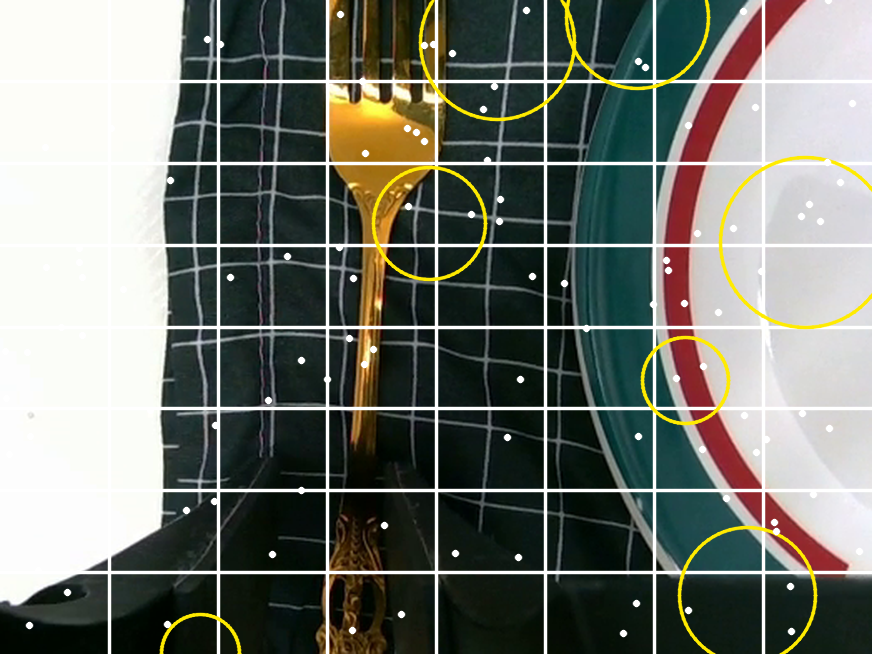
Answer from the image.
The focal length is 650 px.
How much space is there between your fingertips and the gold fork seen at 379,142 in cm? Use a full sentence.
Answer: The straight-line distance between the gripper tips and the gold fork seen at 379,142 is 7.3 centimeters.
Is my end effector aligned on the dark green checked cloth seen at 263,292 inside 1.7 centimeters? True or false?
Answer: False
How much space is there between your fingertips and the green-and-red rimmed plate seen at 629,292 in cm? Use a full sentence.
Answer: The green-and-red rimmed plate seen at 629,292 lies roughly 7.4 centimeters from the fingertips.
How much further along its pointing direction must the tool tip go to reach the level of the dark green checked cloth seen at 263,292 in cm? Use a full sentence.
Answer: Along the gripper's pointing direction, the dark green checked cloth seen at 263,292 lies ahead of the fingertips by 2.7 centimeters.
